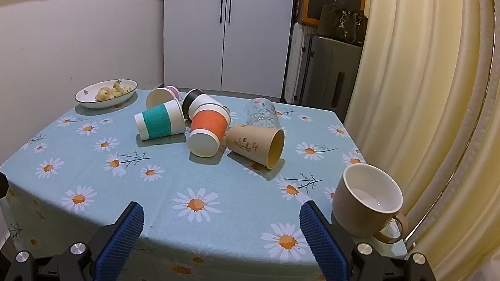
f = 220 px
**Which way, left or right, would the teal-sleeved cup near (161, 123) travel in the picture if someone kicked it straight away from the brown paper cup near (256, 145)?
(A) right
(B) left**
B

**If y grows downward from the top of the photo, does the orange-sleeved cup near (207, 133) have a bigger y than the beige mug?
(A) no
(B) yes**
A

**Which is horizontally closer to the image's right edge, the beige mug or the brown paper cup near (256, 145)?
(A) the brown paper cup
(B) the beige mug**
B

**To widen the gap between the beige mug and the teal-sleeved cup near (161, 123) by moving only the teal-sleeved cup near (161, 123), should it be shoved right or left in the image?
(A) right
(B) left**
B

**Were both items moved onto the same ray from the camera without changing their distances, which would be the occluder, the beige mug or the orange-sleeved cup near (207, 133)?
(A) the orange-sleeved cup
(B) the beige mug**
B

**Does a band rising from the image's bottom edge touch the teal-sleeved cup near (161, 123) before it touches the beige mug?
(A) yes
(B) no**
B

